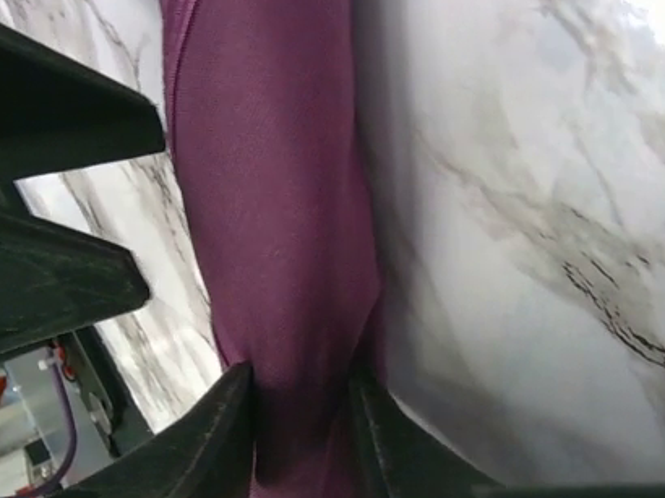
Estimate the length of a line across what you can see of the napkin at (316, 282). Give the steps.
True size: about 3.7 cm
Opposite edges: (207, 293), (380, 277)
Apparent size = sqrt((380 - 207)^2 + (293 - 277)^2) = 174 px
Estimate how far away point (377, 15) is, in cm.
11.2
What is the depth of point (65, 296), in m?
0.111
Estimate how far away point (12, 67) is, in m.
0.129
